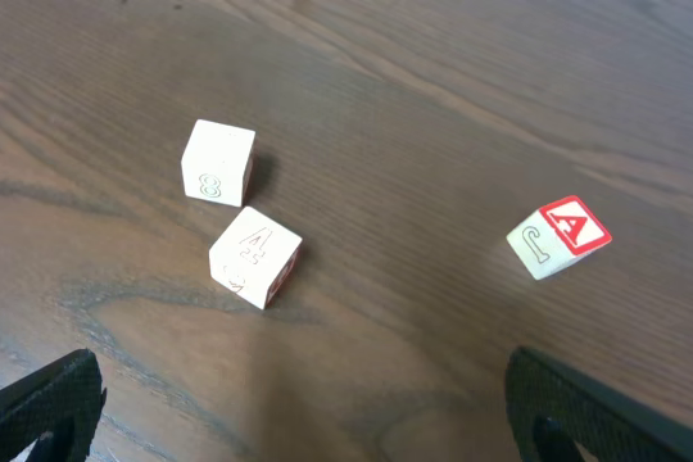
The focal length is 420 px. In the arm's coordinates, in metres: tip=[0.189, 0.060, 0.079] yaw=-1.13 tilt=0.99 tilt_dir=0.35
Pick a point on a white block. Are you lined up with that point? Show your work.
White block: pixel (253, 254)
Spot straight below the gripper: (266, 429)
Gap right in the picture ≈ -0.011 m
Gap up in the picture ≈ 0.063 m
Picture right, in the arm's axes = (cos(yaw), sin(yaw)) = (cos(-1.13), sin(-1.13)) = (0.427, -0.904)
Picture up, in the arm's axes = (-sin(yaw), cos(yaw)) = (0.904, 0.427)
Move = gap right * picture right + gap up * picture up = -0.011 * (0.427, -0.904) + 0.063 * (0.904, 0.427) = (0.052, 0.037) m
Goal = tip + move = (0.189, 0.060) + (0.052, 0.037) = (0.241, 0.097) m
Length of the move = sqrt(0.052^2 + 0.037^2) = 0.064 m
Lined up (within 0.02 m)? 0.064 >= 0.02, so no
